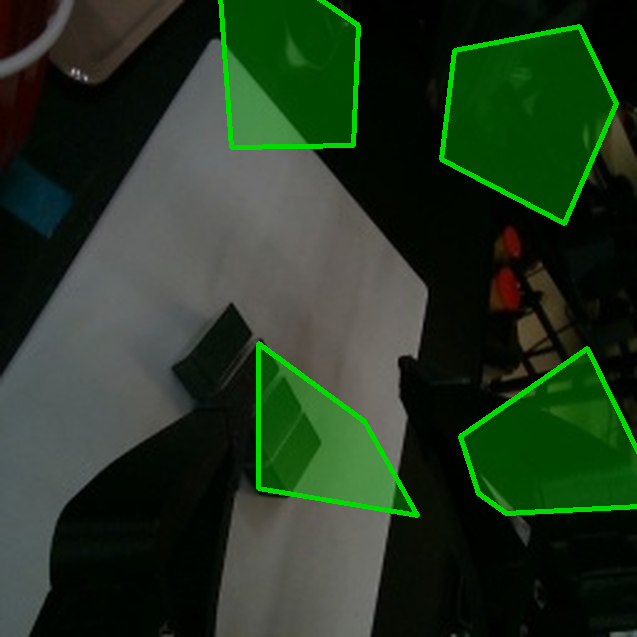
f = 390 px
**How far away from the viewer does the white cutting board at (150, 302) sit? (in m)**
0.250 m

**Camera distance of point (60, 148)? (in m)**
0.233 m

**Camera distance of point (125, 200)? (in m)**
0.250 m

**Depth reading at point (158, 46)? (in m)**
0.282 m

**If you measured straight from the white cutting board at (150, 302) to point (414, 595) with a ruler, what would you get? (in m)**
0.289 m

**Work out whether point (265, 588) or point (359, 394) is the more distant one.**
Point (359, 394)

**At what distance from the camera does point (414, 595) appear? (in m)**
0.345 m

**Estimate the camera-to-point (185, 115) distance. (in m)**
0.285 m

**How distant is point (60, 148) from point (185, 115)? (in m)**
0.085 m

